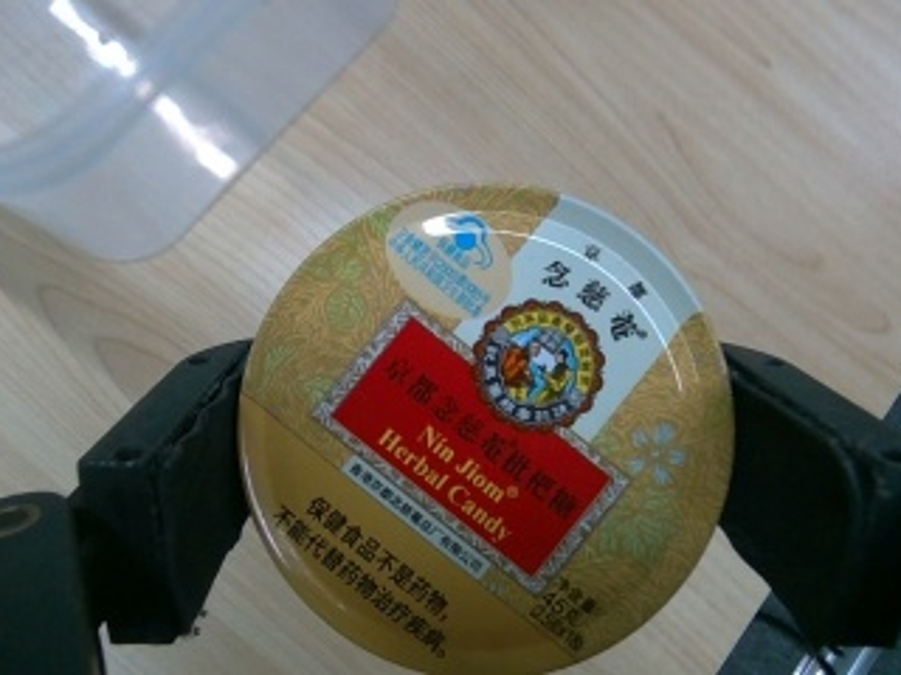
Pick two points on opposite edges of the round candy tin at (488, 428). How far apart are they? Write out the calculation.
True size ≈ 6.3 cm
Edges: (243, 428), (730, 428)
Size in the image = 730 - 243 = 487 px
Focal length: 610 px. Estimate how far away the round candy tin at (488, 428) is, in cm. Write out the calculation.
Distance = focal length × true size / size in the image = 610 × 6.3 / 487 = 7.9 cm
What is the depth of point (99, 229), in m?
0.23
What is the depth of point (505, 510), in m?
0.08
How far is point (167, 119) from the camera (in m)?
0.24
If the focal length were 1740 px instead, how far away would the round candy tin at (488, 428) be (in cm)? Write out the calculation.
Distance = focal length × true size / size in the image = 1740 × 6.3 / 487 = 22.5 cm
